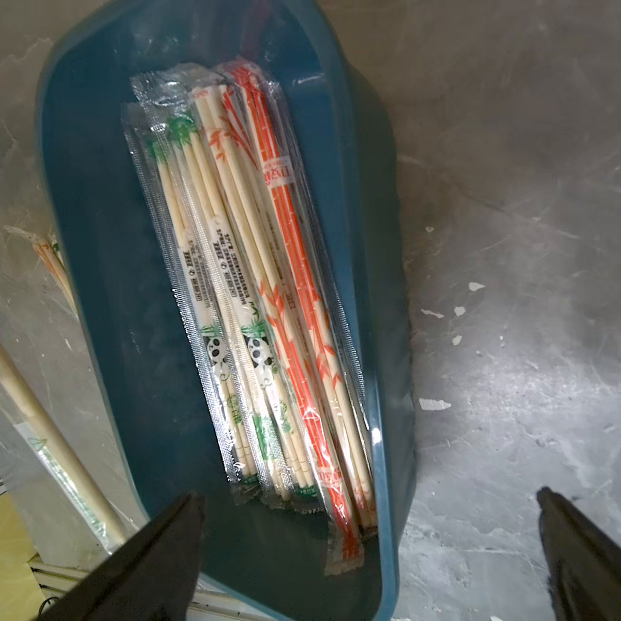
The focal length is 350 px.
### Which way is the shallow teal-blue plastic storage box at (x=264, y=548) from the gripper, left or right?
Left

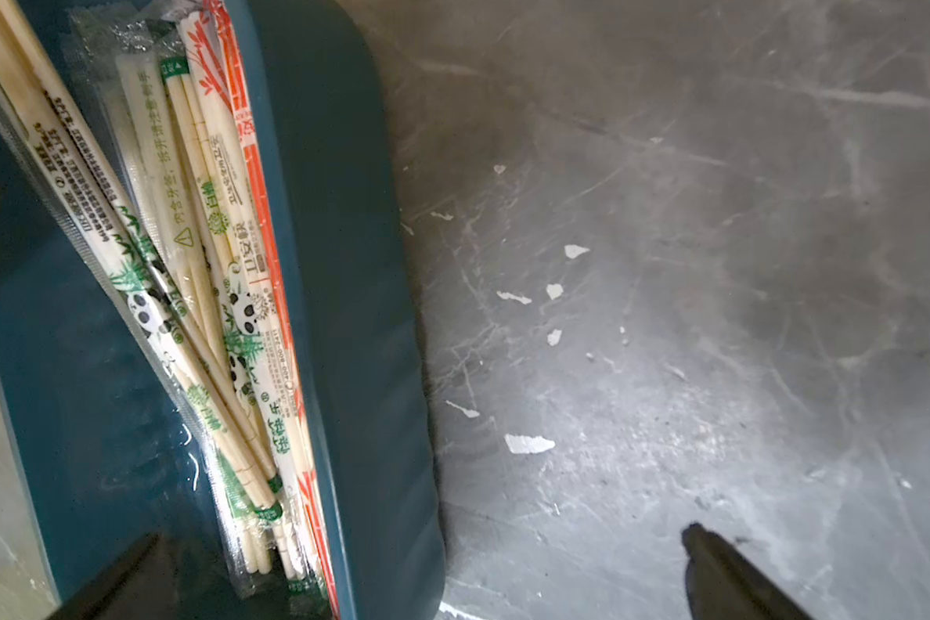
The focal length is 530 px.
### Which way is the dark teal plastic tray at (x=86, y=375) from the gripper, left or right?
Left

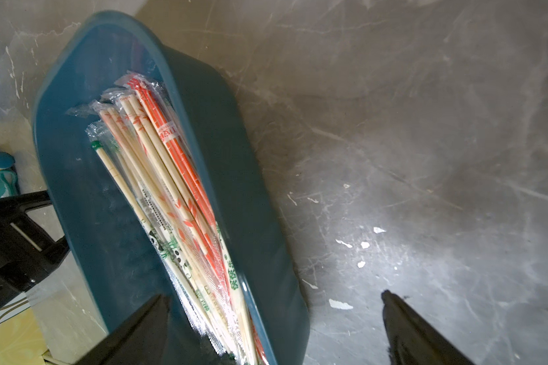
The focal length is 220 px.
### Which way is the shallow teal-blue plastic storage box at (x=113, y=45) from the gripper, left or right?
Left

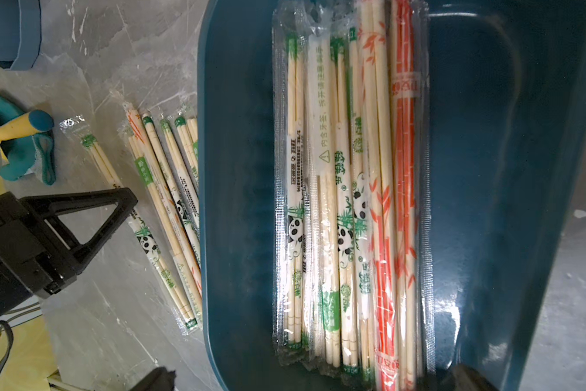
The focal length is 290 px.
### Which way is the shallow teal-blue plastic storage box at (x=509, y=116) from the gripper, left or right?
Right

